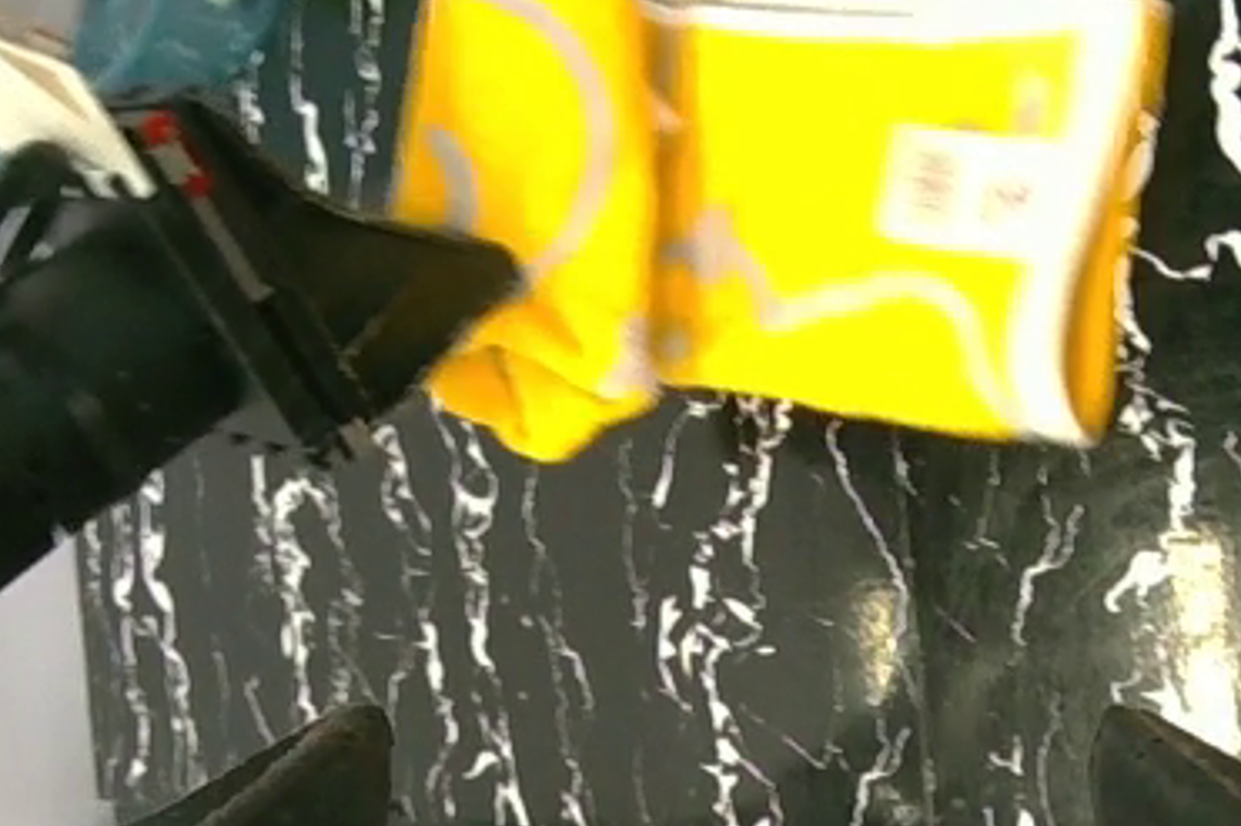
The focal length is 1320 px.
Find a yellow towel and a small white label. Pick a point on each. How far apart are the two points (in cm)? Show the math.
Yellow towel: pixel (854, 198), depth ≈ 36.5 cm
Small white label: pixel (958, 192), depth ≈ 35.1 cm
Offset across the image ≈ 2.7 cm
Depth offset = 36.5 − 35.1 = 1.4 cm
Straight-line distance = √(offset across the image² + depth offset²) = √(2.7² + 1.4²) = 3.0 cm
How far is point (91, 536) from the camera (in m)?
0.757
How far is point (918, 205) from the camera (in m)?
0.357
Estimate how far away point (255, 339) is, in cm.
32.0
